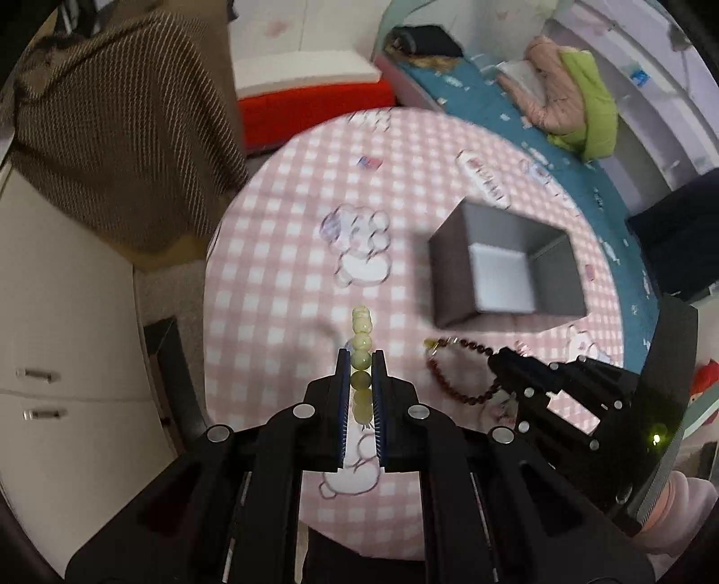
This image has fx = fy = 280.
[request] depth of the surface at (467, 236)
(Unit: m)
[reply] Approximately 0.189 meters.
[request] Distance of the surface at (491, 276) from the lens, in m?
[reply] It's about 0.261 meters away.
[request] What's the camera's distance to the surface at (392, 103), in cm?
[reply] Looks like 102.9 centimeters.
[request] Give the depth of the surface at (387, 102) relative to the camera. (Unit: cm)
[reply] Its depth is about 101.3 centimeters.
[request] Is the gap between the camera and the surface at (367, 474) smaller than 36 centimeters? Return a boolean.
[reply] True
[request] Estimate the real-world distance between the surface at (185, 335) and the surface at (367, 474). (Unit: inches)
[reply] That's roughly 33.3 inches.
